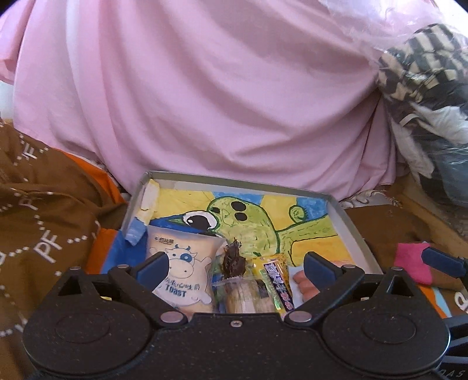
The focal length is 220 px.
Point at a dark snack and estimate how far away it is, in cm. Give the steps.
Location: (233, 263)
Opposite edges: (224, 258), (244, 258)
Size in pixels = 244 - 224 = 20 px
Actual size ≈ 2.6 cm
Distance from the camera = focal length · actual size / size in pixels = 220 · 2.6 / 20 = 28.6 cm
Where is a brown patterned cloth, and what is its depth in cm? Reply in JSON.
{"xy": [54, 209], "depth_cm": 17.8}
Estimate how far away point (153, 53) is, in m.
0.27
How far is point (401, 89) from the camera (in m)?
0.26
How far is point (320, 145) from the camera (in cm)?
40.6
